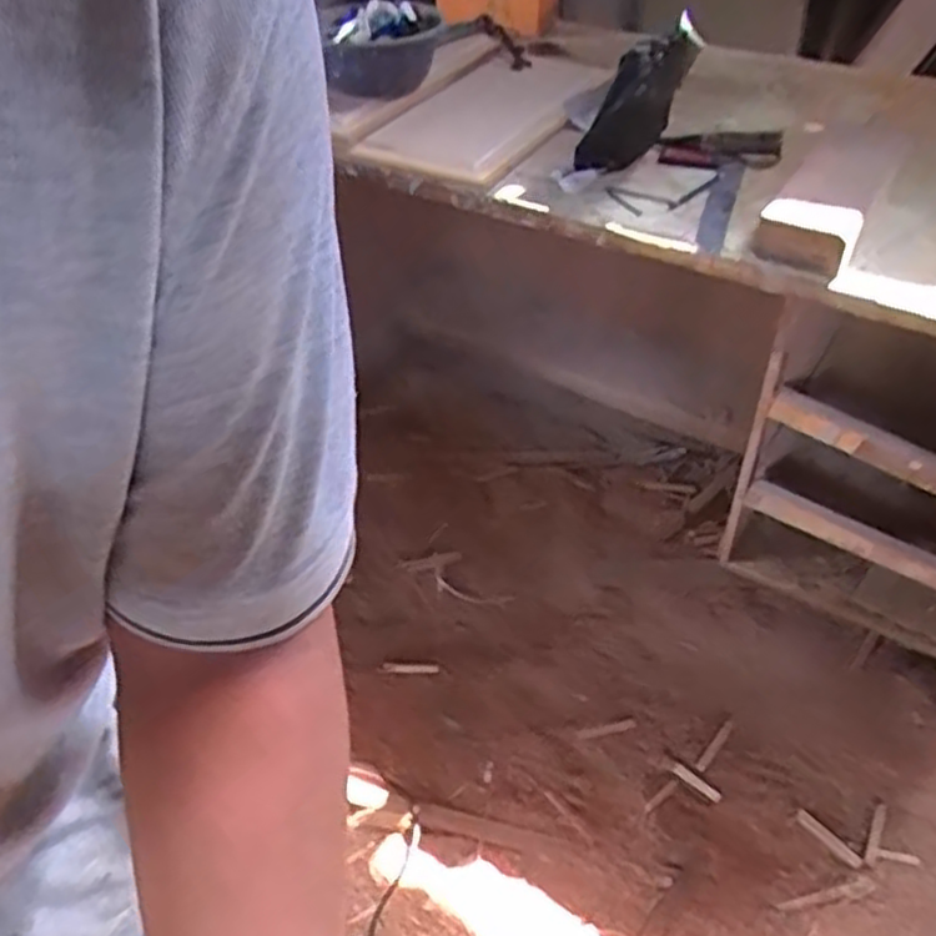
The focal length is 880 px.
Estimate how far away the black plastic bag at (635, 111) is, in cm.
126.1
